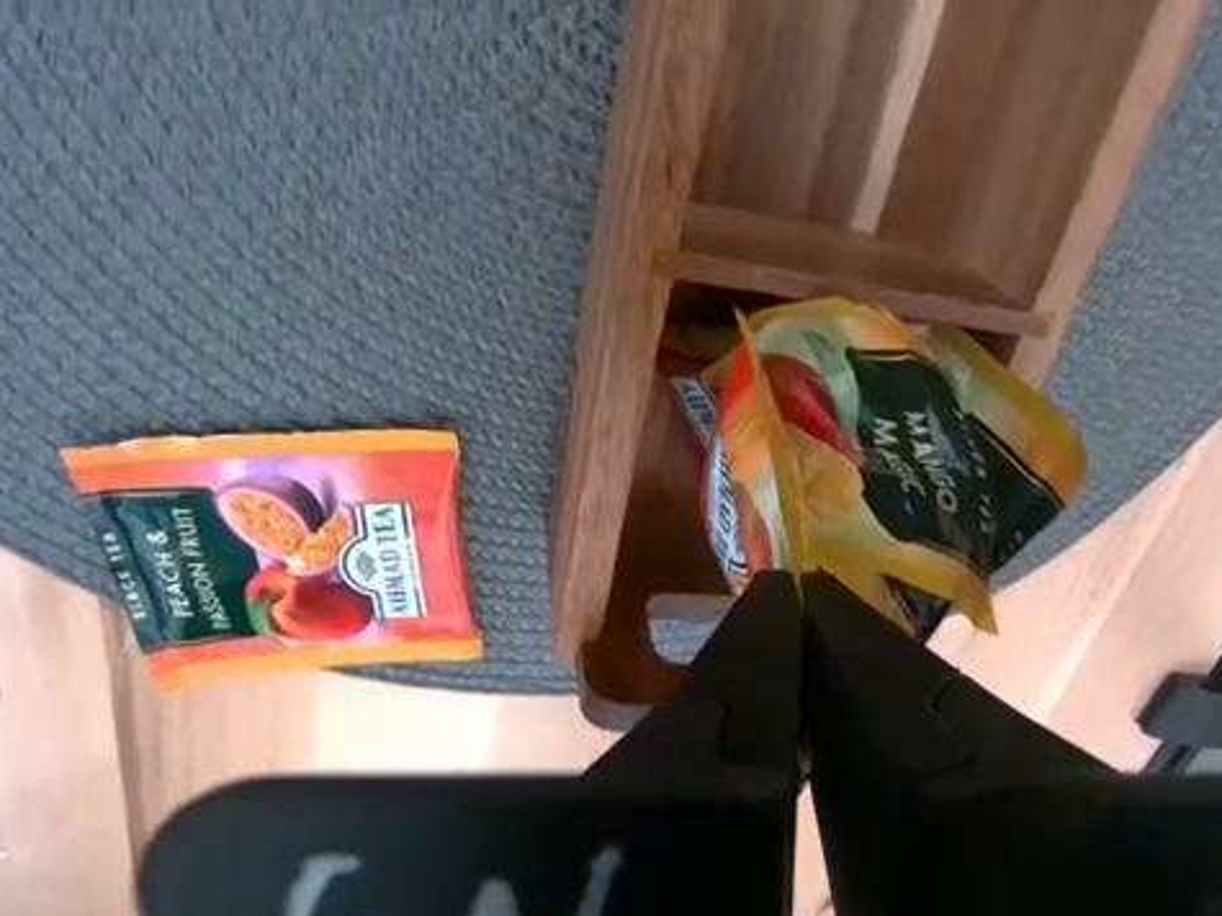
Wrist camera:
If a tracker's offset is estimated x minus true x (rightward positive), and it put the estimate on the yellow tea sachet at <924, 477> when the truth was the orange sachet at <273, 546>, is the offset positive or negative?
positive
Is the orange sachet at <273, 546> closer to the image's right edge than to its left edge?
no
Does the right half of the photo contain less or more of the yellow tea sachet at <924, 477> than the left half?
more
